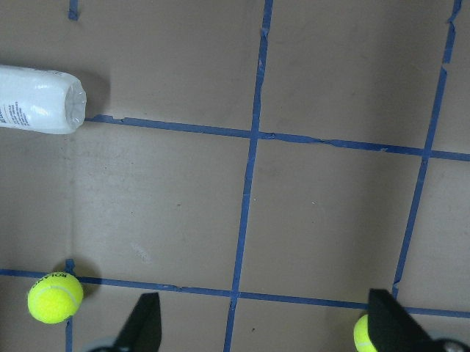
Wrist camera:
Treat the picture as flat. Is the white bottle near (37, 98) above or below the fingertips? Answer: Above
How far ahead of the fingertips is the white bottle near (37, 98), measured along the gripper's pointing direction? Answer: Around 23.0cm
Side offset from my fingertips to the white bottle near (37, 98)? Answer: Left 23.5cm
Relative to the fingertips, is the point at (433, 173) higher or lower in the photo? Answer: Higher
